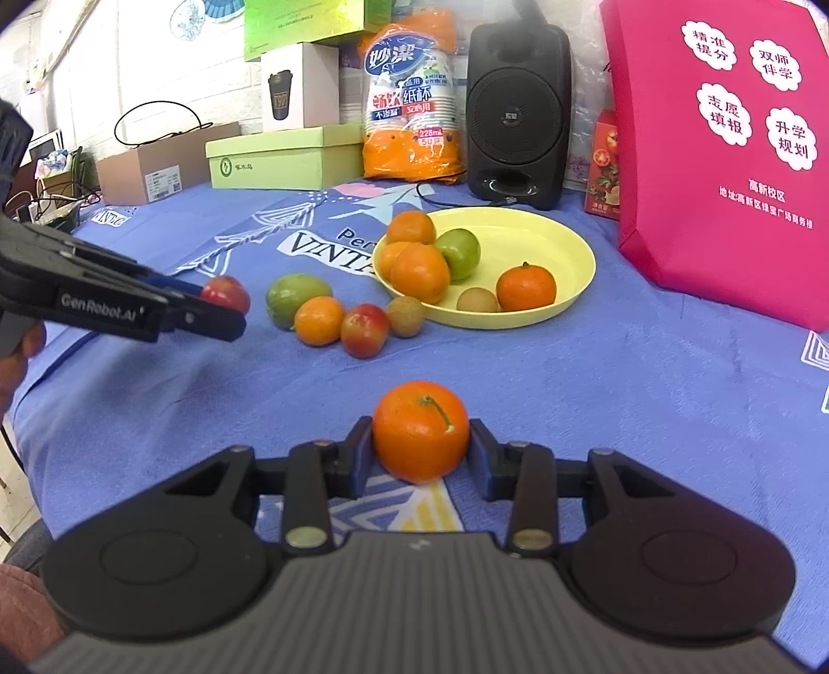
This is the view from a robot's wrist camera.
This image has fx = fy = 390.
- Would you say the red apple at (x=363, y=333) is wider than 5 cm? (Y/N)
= N
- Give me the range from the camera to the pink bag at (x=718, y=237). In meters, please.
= 0.253
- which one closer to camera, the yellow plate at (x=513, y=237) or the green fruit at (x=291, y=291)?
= green fruit
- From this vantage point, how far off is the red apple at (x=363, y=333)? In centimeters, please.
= 22.2
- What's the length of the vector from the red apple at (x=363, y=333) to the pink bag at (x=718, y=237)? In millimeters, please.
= 306
